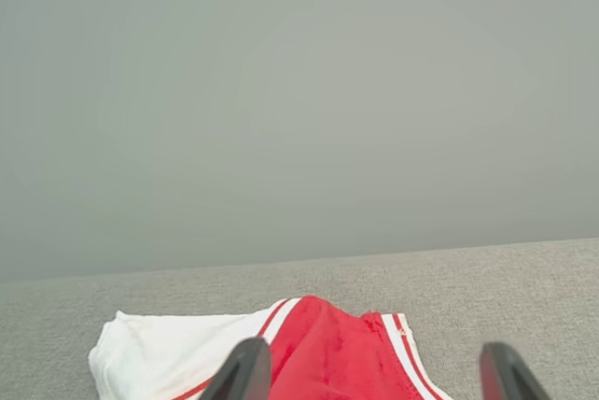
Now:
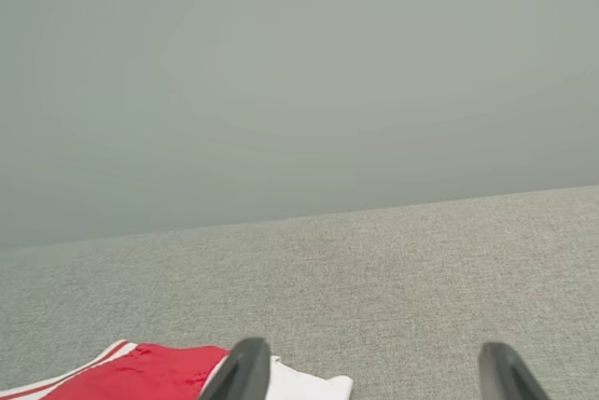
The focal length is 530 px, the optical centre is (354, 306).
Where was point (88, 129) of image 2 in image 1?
[111, 169]
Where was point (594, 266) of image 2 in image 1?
[592, 315]
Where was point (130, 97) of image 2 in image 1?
[153, 141]
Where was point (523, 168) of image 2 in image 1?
[524, 219]
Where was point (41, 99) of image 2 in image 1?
[68, 140]
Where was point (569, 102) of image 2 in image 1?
[569, 159]
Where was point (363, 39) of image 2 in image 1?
[376, 95]
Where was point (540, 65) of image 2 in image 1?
[541, 124]
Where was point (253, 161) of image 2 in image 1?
[267, 204]
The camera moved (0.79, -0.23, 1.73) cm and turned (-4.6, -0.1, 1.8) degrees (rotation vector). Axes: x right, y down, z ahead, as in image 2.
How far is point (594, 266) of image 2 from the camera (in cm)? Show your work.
In image 1: (592, 315)
Lens distortion: small
With the camera's turn undone = (592, 315) rotated by (4.6, 0.1, -1.8) degrees = (593, 265)
Disparity in x = 593 - 594 = -1 px, too small to triangulate
Depth by eye: about 33.8 cm
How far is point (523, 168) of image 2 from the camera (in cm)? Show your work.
In image 1: (524, 219)
Lens distortion: small
With the camera's turn undone = (524, 219) rotated by (4.6, 0.1, -1.8) degrees = (524, 169)
Disparity in x = 524 - 523 = 1 px, too small to triangulate
Depth by eye: about 62.3 cm
